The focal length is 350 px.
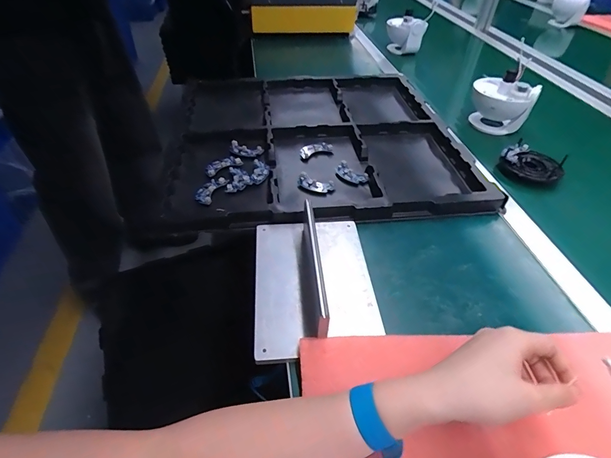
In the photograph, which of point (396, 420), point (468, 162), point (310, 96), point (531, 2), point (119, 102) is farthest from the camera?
point (531, 2)

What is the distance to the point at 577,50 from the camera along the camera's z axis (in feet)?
4.596

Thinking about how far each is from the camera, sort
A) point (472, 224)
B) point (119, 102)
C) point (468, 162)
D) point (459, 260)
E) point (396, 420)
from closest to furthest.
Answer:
point (396, 420) → point (459, 260) → point (472, 224) → point (468, 162) → point (119, 102)

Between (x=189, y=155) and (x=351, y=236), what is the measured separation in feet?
1.121

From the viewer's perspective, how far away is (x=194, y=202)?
0.561 m

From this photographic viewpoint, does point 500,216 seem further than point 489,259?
Yes

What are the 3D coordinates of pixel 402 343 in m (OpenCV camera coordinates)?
(0.101, 0.119, 0.368)

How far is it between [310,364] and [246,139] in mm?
449

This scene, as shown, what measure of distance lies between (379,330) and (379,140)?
41.2 centimetres

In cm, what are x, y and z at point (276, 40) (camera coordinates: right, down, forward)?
(-9.0, -58.5, 109.4)

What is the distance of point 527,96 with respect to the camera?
2.207ft

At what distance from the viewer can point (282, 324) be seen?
39.2cm

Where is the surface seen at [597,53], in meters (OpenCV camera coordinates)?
(1.145, -0.691, 1.388)

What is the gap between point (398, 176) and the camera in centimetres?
60.6

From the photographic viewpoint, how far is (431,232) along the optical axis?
51.5 centimetres

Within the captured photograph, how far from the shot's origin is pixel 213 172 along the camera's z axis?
592 millimetres

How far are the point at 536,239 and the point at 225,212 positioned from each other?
464mm

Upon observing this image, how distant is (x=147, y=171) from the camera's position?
49.71 inches

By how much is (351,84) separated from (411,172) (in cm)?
35.1

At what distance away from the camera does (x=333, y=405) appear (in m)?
0.285

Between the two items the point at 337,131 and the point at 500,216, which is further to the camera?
the point at 337,131

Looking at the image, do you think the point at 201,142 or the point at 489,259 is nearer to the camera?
the point at 489,259

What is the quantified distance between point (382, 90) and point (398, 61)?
297 mm
